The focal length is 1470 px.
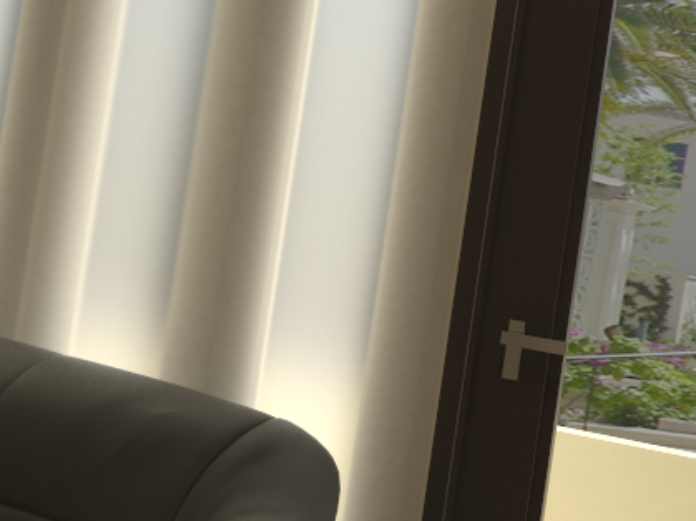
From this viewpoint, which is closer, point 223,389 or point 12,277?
point 223,389

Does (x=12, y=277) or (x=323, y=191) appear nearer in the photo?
(x=323, y=191)

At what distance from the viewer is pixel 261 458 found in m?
3.16

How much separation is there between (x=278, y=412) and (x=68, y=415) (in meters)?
0.48

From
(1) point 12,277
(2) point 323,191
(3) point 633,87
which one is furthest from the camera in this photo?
(1) point 12,277

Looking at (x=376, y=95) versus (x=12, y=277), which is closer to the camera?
(x=376, y=95)

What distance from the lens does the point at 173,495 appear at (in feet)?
10.3

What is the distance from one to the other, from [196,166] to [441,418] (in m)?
0.85

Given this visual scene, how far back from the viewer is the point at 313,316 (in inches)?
135

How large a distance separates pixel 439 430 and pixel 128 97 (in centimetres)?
113

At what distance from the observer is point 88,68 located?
373 cm

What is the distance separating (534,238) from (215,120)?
0.84 meters

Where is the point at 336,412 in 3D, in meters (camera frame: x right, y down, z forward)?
(-0.02, 0.34, 3.41)

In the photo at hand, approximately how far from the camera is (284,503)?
308 cm

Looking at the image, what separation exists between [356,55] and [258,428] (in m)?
0.87

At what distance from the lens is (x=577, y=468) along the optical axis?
3.23 metres

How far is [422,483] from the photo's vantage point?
3.31 meters

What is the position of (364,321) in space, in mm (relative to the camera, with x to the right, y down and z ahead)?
(40, 136, 3382)

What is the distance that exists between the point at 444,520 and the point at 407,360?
0.36 meters

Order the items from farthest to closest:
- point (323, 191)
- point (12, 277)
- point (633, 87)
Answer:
point (12, 277), point (323, 191), point (633, 87)

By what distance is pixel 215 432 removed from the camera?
3.21 meters

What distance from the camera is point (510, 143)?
328cm

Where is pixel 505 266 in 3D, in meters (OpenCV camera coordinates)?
(0.35, 0.01, 3.28)
